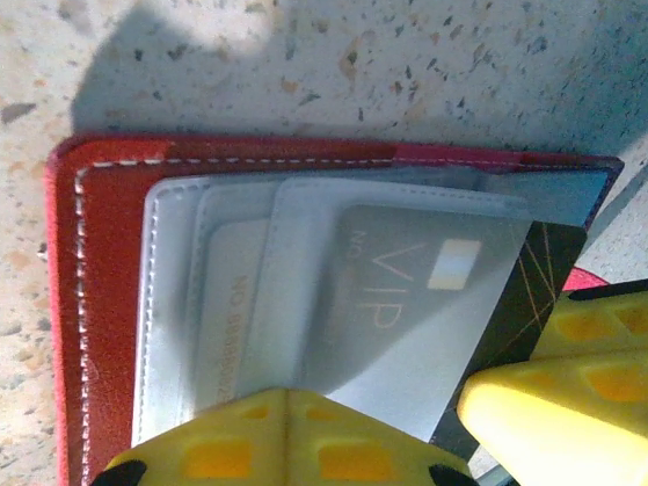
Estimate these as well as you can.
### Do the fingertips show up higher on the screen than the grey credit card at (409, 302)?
no

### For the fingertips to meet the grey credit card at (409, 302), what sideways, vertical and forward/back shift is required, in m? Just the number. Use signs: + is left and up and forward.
(-0.025, 0.022, 0.009)

